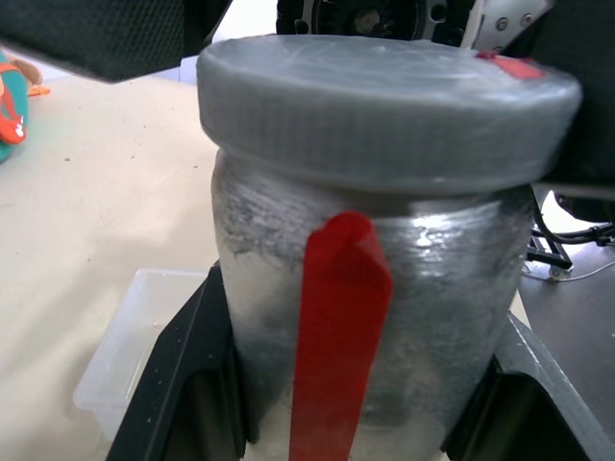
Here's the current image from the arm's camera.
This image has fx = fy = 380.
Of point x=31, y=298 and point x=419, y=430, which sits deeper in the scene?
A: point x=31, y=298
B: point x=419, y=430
A
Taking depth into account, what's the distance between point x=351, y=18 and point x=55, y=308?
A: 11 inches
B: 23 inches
A
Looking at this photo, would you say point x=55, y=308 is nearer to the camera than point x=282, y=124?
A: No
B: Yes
A
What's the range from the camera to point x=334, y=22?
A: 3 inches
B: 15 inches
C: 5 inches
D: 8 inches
C
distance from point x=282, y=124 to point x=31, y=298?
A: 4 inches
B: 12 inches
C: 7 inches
B
